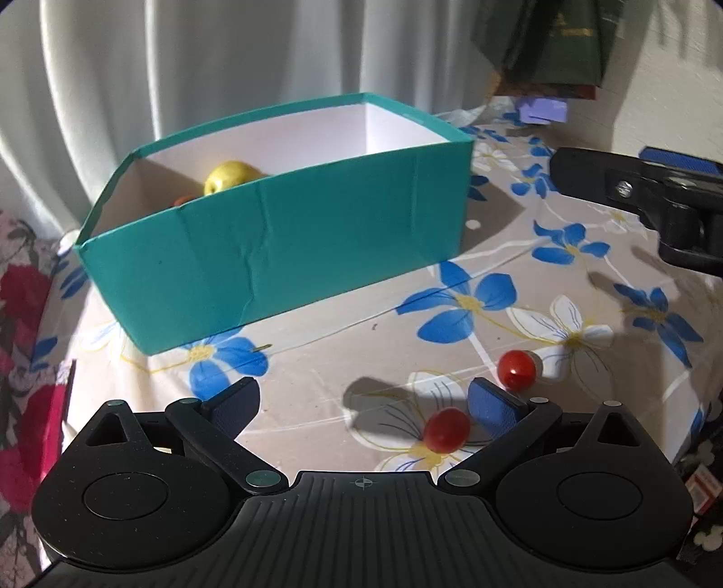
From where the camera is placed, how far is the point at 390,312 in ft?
0.825

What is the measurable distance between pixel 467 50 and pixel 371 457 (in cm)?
69.6

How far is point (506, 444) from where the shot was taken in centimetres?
7.1

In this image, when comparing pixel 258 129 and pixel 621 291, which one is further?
pixel 258 129

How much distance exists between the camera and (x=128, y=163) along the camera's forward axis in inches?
10.63

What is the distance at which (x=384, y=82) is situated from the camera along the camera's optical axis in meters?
0.501

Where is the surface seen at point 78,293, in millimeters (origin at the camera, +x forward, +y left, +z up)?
(285, 324, 6)

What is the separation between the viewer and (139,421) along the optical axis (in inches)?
3.00

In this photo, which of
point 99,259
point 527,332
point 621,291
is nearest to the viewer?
point 99,259

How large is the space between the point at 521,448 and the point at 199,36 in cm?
52.4

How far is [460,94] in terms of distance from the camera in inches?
23.14

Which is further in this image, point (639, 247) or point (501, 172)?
point (501, 172)

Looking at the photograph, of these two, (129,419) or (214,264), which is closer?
(129,419)

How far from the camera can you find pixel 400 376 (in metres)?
0.213

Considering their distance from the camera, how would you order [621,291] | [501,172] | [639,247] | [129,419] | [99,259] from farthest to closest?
1. [501,172]
2. [639,247]
3. [621,291]
4. [99,259]
5. [129,419]

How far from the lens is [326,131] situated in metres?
0.366

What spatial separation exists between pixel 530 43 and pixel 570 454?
0.529 m

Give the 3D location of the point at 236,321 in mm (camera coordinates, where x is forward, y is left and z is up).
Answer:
(240, 94, -17)

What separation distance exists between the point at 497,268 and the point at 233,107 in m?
0.429

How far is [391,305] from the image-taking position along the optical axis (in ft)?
0.842

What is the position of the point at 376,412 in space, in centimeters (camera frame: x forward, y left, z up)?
(19.6, -0.9, -6.8)

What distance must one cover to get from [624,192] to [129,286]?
0.250 meters

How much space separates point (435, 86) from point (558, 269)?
46.5cm
